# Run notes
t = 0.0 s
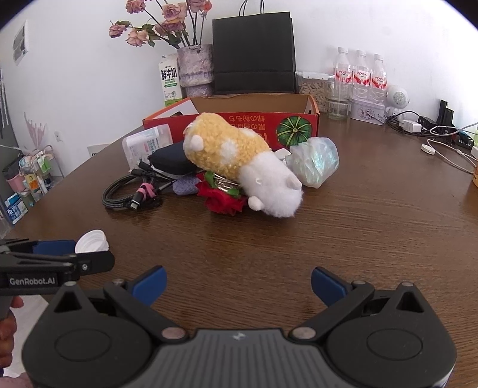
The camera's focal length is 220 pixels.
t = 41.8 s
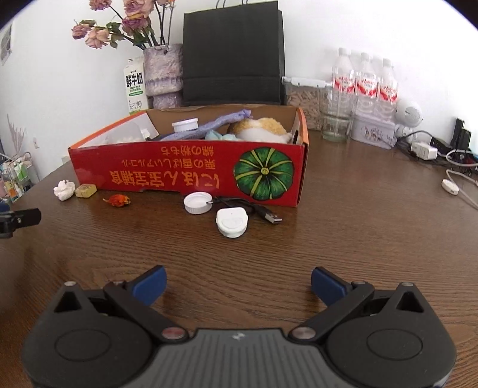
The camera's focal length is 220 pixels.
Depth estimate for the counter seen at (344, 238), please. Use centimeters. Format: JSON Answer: {"result_cm": 19.3}
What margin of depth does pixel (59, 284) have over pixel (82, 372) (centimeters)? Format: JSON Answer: {"result_cm": 11.6}
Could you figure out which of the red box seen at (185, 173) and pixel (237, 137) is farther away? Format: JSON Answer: {"result": "pixel (237, 137)"}
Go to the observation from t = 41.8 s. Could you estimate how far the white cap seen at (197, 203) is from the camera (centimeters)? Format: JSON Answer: {"result_cm": 22.8}
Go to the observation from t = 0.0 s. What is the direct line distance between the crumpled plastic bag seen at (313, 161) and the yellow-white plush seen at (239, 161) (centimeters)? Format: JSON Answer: {"result_cm": 9.0}
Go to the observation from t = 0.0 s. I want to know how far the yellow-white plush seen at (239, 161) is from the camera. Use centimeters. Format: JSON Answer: {"result_cm": 21.7}
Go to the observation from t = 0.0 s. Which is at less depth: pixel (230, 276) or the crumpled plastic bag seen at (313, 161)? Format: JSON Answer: {"result": "pixel (230, 276)"}
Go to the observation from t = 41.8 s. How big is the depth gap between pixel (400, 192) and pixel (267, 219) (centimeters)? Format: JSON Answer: {"result_cm": 4.5}
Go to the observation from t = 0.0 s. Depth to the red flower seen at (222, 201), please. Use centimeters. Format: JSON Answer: {"result_cm": 22.3}
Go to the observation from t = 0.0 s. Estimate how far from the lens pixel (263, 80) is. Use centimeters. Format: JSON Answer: {"result_cm": 58.7}
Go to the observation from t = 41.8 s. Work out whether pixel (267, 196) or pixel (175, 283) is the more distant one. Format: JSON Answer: {"result": "pixel (267, 196)"}
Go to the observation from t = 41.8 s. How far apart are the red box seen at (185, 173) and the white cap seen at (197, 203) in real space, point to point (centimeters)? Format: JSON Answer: {"result_cm": 3.6}
